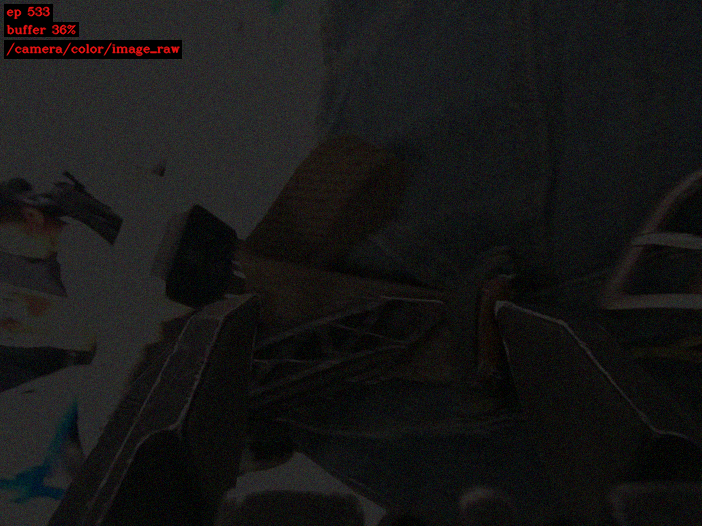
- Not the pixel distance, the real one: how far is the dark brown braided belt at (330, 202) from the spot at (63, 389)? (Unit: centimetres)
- 12.3 cm.
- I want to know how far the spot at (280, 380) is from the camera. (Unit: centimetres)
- 14.2 cm.
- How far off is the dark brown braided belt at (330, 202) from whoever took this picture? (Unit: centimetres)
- 18.2 cm.
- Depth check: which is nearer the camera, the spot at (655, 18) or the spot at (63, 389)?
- The spot at (655, 18).
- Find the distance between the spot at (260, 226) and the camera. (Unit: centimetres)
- 18.2 cm.
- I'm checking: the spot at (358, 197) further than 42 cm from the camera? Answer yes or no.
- No.
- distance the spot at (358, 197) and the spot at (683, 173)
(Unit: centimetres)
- 11.1 cm.
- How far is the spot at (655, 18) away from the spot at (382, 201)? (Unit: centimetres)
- 10.8 cm.
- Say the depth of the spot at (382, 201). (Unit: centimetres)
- 18.9 cm.
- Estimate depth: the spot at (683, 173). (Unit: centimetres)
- 10.4 cm.
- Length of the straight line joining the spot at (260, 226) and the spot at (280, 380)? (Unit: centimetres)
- 6.9 cm.
